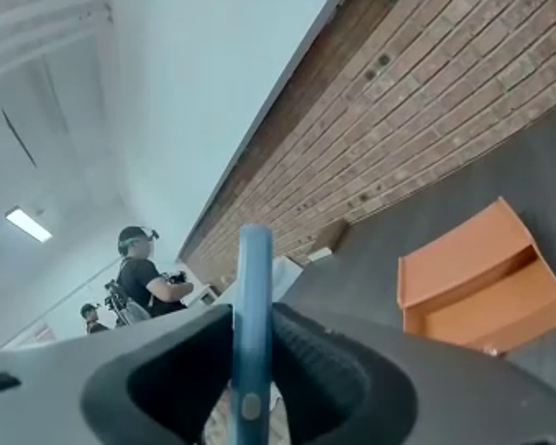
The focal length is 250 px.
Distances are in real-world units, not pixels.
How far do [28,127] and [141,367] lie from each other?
280.3 cm

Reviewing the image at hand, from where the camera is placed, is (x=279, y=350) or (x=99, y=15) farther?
(x=99, y=15)

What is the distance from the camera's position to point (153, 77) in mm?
1215

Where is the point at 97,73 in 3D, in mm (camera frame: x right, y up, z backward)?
(-1635, 1325, -1636)

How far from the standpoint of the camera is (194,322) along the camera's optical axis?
8.9 cm

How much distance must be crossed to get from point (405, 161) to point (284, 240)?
0.999 meters

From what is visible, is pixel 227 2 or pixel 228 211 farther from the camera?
pixel 228 211

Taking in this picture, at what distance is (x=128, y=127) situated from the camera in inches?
73.99

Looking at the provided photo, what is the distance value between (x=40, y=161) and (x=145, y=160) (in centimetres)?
132.5

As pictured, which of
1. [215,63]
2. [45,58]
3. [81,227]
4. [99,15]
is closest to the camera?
[215,63]

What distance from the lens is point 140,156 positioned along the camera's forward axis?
211.2 cm

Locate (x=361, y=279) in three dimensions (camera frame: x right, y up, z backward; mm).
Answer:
(254, -177, -744)

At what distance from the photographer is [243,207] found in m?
1.752

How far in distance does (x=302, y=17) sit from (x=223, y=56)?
1.312 ft

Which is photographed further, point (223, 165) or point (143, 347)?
point (223, 165)

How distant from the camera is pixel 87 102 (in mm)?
1825

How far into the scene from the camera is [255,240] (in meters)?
0.115

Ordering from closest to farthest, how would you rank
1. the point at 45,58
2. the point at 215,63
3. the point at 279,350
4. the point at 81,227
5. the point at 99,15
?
the point at 279,350, the point at 215,63, the point at 99,15, the point at 45,58, the point at 81,227

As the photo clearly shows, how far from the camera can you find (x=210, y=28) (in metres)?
0.786

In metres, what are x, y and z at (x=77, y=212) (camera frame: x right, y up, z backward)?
(-3.221, 0.066, -3.265)

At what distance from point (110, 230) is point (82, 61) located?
304.6 centimetres

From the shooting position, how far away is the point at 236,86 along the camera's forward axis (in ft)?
2.992

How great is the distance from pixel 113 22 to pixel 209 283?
139.40 inches
